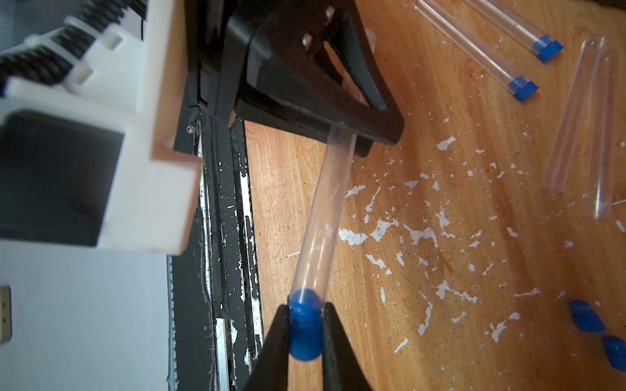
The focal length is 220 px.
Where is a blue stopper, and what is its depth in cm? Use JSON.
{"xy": [305, 303], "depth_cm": 8.6}
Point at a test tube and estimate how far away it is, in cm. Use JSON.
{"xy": [490, 60], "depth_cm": 23.3}
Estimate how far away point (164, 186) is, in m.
0.062
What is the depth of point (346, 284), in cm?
24.0
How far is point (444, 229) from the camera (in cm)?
22.6
